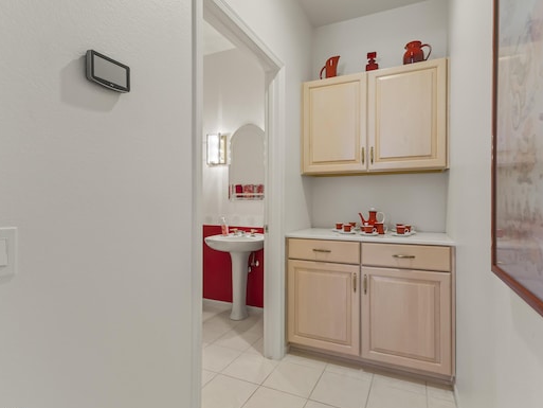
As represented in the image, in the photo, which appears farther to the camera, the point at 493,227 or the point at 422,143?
the point at 422,143

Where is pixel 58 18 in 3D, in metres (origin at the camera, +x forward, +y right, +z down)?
(0.85, -0.57, -0.50)

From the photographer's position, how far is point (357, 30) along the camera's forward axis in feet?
8.62

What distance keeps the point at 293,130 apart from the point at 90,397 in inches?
80.5

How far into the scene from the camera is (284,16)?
7.30 feet

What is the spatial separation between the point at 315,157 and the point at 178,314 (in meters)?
1.69

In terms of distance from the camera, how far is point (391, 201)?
2.47 meters

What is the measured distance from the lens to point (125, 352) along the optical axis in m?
1.02

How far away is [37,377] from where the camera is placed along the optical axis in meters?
0.79

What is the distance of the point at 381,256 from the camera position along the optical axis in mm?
1952

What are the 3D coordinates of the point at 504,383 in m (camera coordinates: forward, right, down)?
(0.77, 0.65, 0.50)

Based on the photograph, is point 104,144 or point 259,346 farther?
point 259,346

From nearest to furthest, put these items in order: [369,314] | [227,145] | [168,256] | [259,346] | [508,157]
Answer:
[508,157] < [168,256] < [369,314] < [259,346] < [227,145]

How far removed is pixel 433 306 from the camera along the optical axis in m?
1.80

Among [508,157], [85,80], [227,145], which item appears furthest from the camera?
[227,145]

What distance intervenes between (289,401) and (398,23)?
2967 millimetres

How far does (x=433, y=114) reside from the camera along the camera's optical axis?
2.08 metres

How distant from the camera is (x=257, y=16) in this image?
6.12 ft

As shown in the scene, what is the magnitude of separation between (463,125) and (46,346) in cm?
185

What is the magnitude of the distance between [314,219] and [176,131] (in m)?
1.81

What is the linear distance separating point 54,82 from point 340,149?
75.9 inches

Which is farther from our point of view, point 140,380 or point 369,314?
point 369,314

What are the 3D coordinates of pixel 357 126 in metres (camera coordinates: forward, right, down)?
(2.32, 0.69, -0.62)
